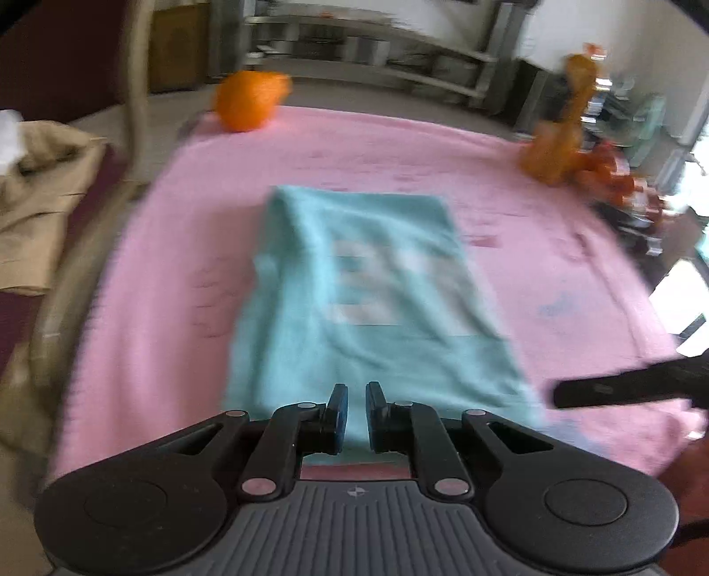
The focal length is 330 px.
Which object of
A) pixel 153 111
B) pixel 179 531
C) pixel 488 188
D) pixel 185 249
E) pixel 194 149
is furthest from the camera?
pixel 153 111

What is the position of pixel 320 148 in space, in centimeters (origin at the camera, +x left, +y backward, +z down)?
(5.0, -40.5, -22.3)

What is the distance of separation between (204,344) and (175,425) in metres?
0.061

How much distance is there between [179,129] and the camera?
46.95 inches

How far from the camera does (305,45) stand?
1596 mm

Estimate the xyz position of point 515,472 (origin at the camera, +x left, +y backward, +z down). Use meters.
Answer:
(-0.035, -0.060, 0.035)

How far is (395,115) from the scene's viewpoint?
1.609 meters

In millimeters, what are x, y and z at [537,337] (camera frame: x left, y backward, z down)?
(-162, -265, 22)

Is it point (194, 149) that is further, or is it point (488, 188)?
point (488, 188)

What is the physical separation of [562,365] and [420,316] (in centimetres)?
14.3

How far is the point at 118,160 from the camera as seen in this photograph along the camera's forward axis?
11.78 inches

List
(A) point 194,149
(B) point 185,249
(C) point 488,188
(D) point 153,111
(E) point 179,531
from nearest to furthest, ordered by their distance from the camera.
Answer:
1. (E) point 179,531
2. (B) point 185,249
3. (A) point 194,149
4. (C) point 488,188
5. (D) point 153,111

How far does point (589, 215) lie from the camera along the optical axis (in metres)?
0.456

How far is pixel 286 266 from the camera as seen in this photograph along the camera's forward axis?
23.9cm

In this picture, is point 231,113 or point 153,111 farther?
point 153,111

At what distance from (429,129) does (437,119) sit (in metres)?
1.513

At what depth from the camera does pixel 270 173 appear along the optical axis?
348mm

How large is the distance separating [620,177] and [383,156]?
1.502 ft

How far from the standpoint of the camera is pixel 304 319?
0.711ft

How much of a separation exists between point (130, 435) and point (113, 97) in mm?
415

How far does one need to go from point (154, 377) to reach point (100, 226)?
7.27 inches

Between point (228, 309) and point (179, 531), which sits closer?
point (179, 531)

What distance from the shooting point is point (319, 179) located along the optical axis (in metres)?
0.354
